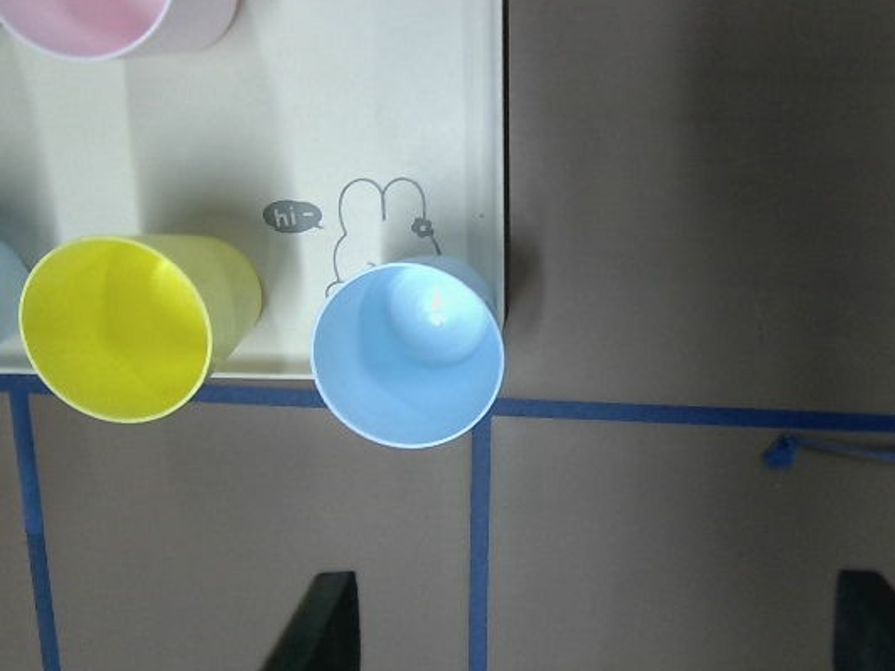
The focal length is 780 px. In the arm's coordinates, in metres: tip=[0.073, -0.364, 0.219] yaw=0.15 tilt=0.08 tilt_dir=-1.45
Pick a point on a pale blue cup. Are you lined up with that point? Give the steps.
Pale blue cup: pixel (12, 270)
Going straight down, the gripper lands at: (572, 331)
Offset right in the picture ≈ -0.265 m
Offset up in the picture ≈ 0.040 m
Picture right, in the arm's axes = (cos(yaw), sin(yaw)) = (cos(0.15), sin(0.15)) = (0.989, 0.149)
Picture up, in the arm's axes = (-sin(yaw), cos(yaw)) = (-0.149, 0.989)
Move = offset right × picture right + offset up × picture up = -0.265 × (0.989, 0.149) + 0.040 × (-0.149, 0.989) = (-0.268, 0.000) m
Target = tip + move = (0.073, -0.364) + (-0.268, 0.000) = (-0.195, -0.364) m
Length of the move = √((-0.268)² + 0.000²) = 0.268 m
Lined up (within 0.02 m)? 0.268 ≥ 0.02, so no
